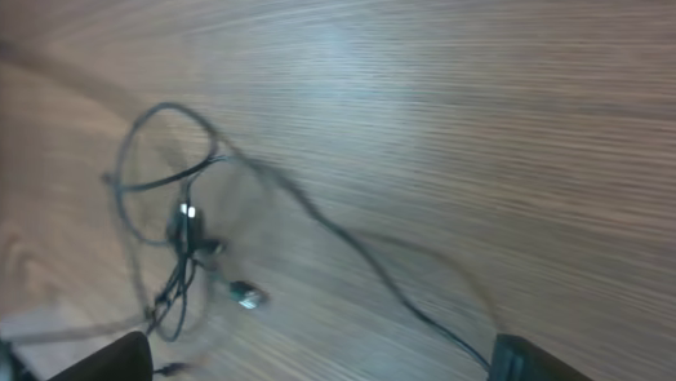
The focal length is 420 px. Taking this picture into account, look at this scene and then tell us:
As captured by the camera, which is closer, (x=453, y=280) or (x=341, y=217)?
(x=453, y=280)

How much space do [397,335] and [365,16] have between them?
196 millimetres

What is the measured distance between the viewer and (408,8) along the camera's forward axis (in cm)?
24.0

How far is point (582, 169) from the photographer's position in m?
0.19

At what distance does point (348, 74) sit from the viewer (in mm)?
266

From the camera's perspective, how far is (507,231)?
0.706 feet

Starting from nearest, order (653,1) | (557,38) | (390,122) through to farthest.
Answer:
(653,1) < (557,38) < (390,122)

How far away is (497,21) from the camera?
21.3cm

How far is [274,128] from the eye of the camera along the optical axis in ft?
1.01

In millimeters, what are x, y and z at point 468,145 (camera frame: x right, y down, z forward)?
(69, -24, 225)

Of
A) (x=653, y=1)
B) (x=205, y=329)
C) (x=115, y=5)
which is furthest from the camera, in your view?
(x=115, y=5)

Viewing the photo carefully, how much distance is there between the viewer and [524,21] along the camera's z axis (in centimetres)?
20.6

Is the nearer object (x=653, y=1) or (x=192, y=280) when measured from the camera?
(x=653, y=1)

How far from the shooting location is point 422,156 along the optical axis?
0.24m

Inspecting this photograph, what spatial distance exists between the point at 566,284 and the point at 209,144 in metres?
0.28

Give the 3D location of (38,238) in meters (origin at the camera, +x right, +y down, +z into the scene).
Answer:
(-0.446, 0.071, 0.604)

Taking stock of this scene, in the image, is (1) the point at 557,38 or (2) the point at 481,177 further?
(2) the point at 481,177

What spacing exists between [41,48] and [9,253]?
370 mm

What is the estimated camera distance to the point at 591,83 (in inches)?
7.50

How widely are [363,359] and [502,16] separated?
0.711 feet

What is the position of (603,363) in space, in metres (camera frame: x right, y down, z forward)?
(0.123, 0.080, 0.193)

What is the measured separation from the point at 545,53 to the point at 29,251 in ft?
2.44

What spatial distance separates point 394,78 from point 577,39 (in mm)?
94
